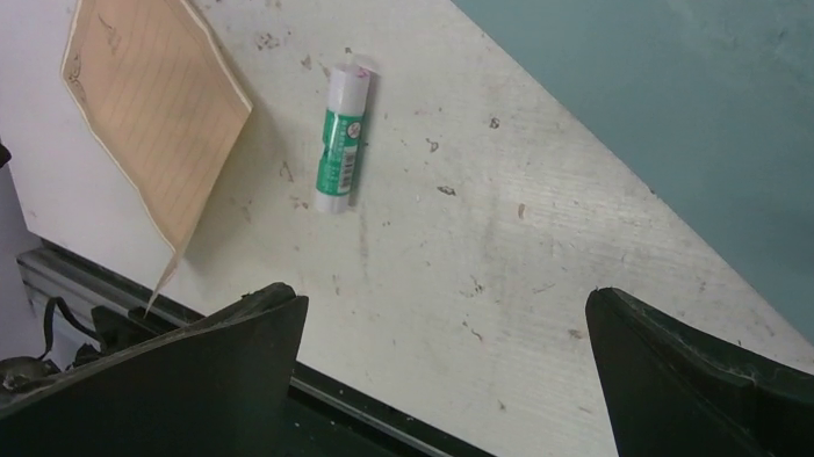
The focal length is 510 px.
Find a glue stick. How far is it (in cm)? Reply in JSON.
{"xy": [350, 77], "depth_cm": 25.3}
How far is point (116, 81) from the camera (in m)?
0.401
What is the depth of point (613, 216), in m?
0.218
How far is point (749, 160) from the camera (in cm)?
18.5
